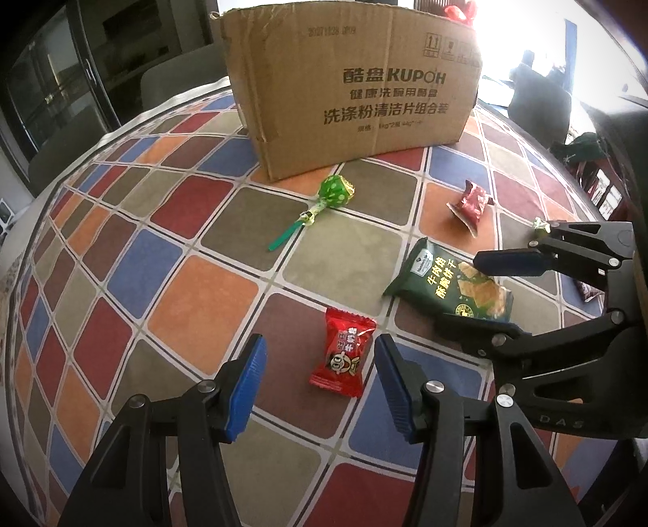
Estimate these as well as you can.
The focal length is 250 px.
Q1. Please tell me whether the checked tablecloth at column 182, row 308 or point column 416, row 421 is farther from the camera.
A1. The checked tablecloth at column 182, row 308 lies farther out.

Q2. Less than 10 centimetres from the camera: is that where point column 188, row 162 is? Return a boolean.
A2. False

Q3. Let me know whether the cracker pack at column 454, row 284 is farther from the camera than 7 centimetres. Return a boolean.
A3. True

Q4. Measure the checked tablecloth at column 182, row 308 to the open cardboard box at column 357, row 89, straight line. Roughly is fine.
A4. Roughly 20 centimetres in a straight line.

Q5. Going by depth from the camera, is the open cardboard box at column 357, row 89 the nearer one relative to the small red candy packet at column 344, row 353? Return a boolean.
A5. False

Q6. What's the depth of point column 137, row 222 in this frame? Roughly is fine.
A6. 20 centimetres.

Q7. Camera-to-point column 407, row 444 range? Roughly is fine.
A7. It's roughly 11 centimetres from the lens.

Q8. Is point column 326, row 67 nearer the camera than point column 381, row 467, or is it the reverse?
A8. Point column 381, row 467 is in front.

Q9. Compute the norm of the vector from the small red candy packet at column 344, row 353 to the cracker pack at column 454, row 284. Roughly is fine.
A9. ~8 centimetres

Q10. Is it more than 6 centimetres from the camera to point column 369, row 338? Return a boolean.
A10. True

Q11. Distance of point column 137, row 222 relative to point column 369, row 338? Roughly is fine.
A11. Approximately 24 centimetres.

